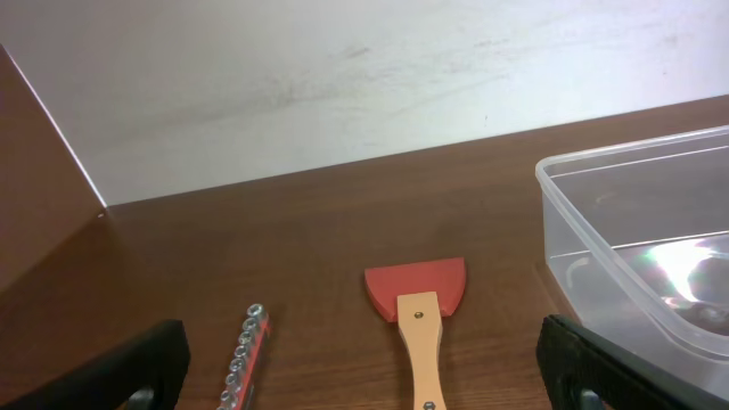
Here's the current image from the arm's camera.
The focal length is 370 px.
[request] Gripper needs to go left or right to reach the container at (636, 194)?
[reply] right
[request] Based on this wrist cam shot, is the orange-bladed scraper left of where the TCP is now? (Y/N)
[reply] N
[request] The orange-bladed scraper — how far ahead of the fingertips along the approach axis in centimeters? Leave out the unit.
[reply] 19.3
[request] How far forward until the jaws are level with the container in centimeters? Leave out the unit.
[reply] 20.7
